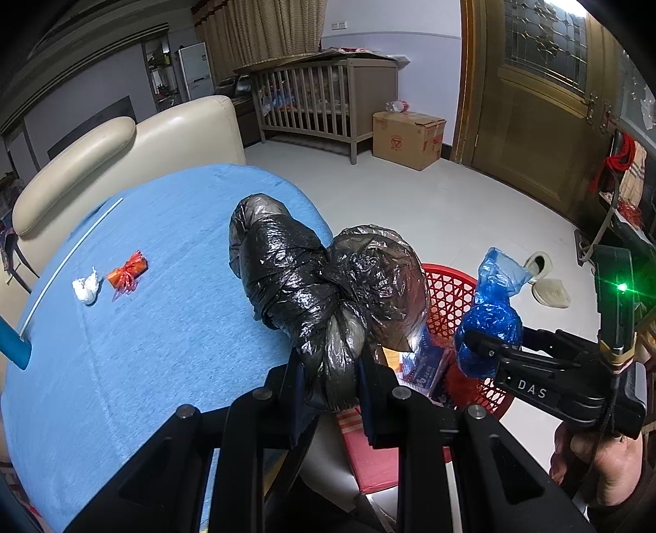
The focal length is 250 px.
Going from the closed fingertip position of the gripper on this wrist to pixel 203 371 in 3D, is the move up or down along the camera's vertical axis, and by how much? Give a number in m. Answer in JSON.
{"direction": "down", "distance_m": 0.047}

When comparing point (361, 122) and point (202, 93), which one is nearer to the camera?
point (361, 122)

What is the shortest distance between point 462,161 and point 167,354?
2.333 meters

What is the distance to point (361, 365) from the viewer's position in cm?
9.6

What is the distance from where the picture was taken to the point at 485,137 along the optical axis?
1.491 metres

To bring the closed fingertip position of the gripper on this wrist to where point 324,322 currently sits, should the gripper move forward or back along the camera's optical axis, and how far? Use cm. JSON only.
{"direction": "back", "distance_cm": 2.4}

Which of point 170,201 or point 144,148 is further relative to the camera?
point 144,148

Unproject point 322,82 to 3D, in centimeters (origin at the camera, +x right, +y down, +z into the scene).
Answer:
(-3.9, -147.6, 143.9)

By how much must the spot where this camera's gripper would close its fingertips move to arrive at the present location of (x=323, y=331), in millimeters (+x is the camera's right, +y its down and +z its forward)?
(-1, -14, -25)

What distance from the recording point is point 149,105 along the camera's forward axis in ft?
8.512

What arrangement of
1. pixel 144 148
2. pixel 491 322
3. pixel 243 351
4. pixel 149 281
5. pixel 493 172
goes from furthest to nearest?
pixel 493 172 > pixel 144 148 > pixel 149 281 > pixel 243 351 > pixel 491 322

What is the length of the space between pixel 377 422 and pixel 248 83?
3.435 m

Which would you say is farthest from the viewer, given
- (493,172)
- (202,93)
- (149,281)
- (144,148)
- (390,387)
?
(202,93)

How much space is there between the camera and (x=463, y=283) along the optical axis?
0.320 m

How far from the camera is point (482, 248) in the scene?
1.152 meters

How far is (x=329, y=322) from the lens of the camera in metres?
0.107

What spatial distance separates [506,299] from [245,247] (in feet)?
0.644

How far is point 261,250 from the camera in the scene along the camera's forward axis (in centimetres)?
11.3

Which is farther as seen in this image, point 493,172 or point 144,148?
point 493,172

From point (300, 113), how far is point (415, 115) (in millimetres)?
965

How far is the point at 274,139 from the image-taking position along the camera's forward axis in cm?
235.5

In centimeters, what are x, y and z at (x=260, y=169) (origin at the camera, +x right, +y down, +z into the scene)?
(-13.5, -22.6, 46.1)

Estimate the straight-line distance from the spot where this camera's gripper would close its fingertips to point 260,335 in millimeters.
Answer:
111

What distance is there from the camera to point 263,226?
0.116 m

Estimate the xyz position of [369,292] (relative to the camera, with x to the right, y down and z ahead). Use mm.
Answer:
(19, 5, 115)

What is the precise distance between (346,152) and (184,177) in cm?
170.3

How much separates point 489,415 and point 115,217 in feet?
2.352
